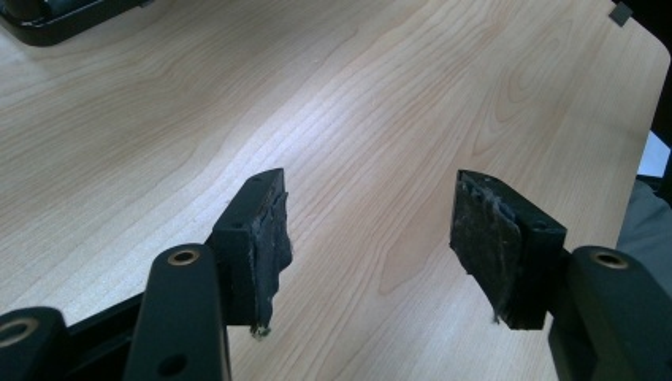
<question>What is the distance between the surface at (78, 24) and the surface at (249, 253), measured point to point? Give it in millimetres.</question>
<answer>204 mm</answer>
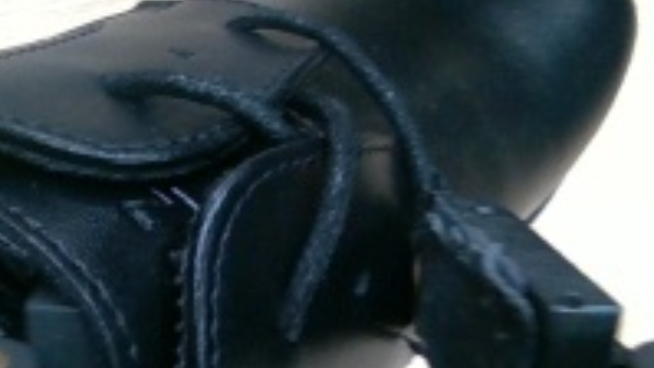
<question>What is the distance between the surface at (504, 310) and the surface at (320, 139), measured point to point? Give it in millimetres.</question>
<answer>28 mm</answer>
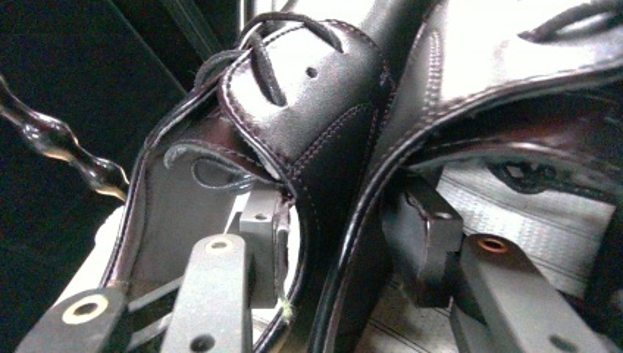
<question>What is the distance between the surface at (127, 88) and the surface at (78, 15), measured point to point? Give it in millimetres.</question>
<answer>242 mm</answer>
